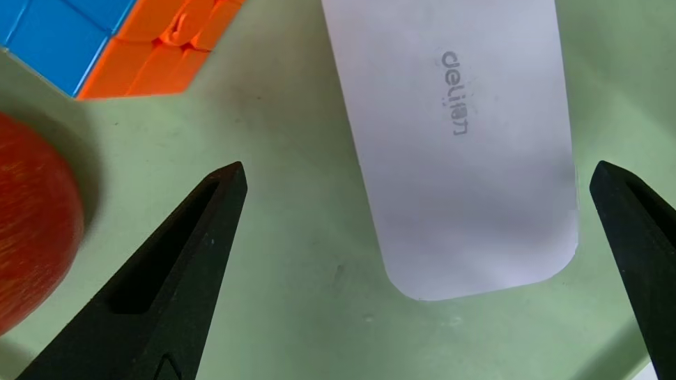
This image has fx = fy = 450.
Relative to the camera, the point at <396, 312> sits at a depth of seventeen centimetres.
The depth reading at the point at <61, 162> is sixteen centimetres.
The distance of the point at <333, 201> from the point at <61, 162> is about nine centimetres.
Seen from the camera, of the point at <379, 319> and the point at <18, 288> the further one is the point at <379, 319>.
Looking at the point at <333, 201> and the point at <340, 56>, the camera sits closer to the point at <340, 56>.
